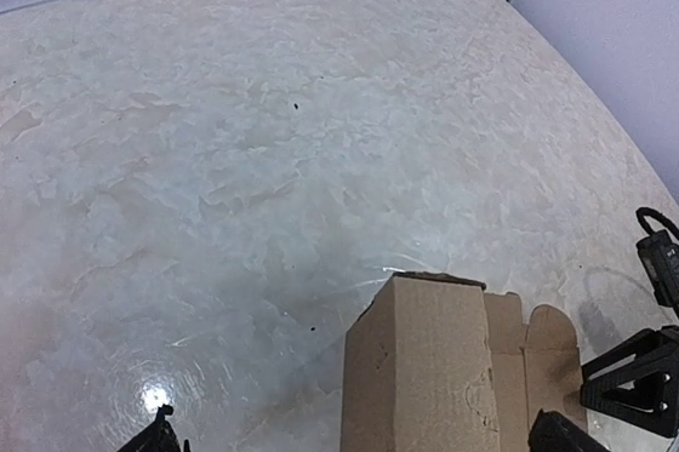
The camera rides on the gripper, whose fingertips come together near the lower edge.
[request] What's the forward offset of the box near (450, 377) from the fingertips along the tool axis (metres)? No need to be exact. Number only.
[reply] 0.07
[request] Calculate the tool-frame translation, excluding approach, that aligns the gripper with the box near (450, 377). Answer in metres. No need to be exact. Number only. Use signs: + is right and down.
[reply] 0.04, 0.05
